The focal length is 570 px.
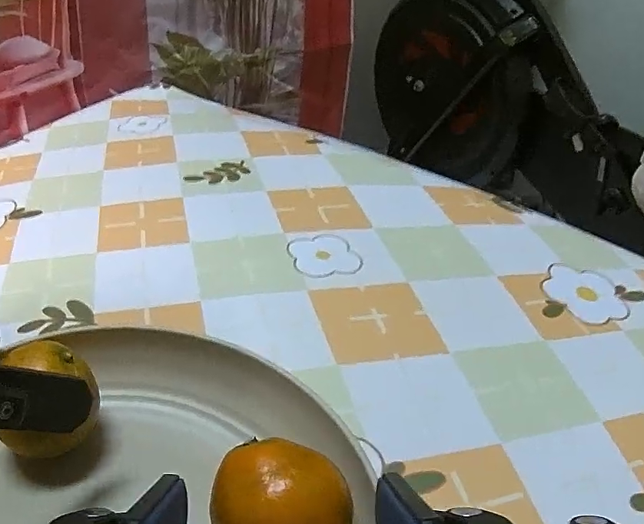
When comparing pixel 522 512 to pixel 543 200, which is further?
pixel 543 200

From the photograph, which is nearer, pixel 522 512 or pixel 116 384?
pixel 522 512

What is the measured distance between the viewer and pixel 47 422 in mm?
156

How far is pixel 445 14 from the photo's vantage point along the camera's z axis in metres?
1.129

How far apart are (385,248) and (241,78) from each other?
0.755m

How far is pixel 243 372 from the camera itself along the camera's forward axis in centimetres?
21.5

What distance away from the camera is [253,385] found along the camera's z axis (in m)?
0.213

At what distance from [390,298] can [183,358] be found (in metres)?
0.119

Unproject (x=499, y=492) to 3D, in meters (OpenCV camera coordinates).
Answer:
(0.071, 0.087, 0.203)

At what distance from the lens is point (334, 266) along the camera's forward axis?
12.45 inches

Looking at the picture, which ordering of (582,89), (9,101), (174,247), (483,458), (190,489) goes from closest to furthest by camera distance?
1. (190,489)
2. (483,458)
3. (174,247)
4. (9,101)
5. (582,89)

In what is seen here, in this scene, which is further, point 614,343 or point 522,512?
point 614,343

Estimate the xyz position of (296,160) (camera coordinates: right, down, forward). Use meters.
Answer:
(-0.019, -0.076, 0.425)

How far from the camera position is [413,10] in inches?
47.53

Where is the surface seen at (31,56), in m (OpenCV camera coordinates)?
(-0.439, -0.337, 0.774)

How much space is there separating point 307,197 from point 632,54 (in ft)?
3.536

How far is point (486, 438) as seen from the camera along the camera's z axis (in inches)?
8.86

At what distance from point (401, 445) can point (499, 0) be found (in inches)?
40.95

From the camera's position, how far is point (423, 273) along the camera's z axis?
1.042 ft

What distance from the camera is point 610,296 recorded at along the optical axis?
1.036 ft

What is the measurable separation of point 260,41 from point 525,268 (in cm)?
78.8

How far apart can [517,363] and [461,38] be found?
3.307ft

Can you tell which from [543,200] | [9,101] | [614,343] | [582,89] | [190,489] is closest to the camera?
[190,489]
